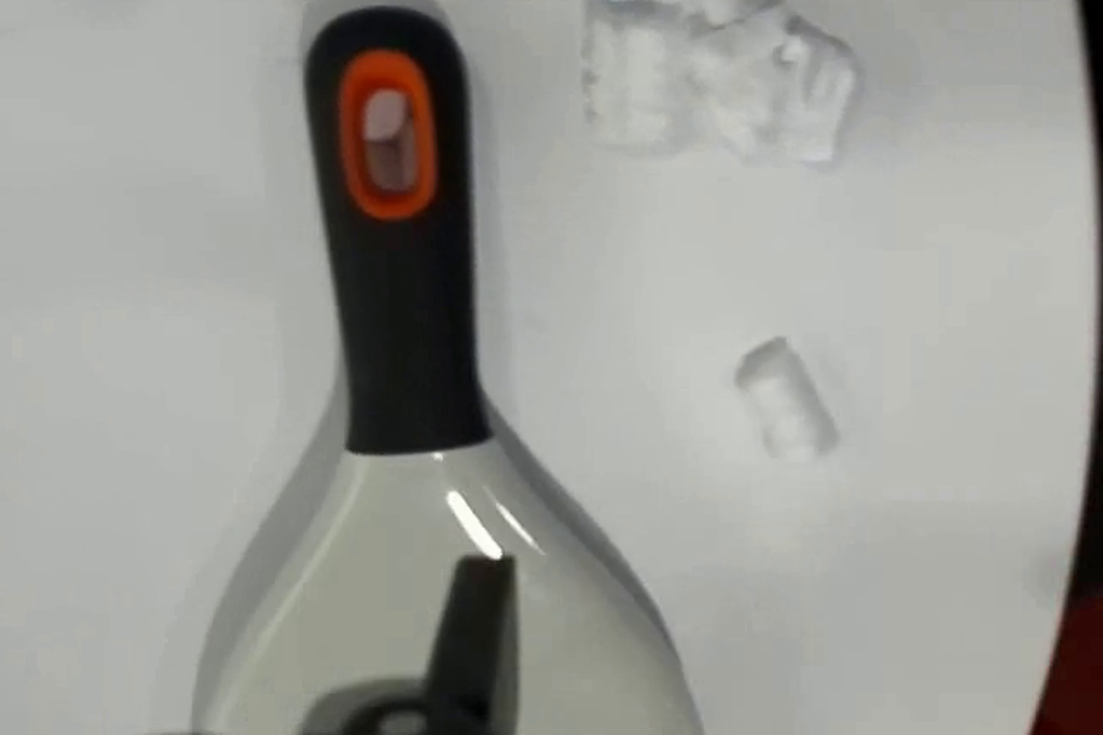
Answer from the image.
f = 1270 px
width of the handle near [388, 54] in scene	3.4 cm
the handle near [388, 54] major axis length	10.7 cm
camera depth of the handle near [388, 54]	28.3 cm
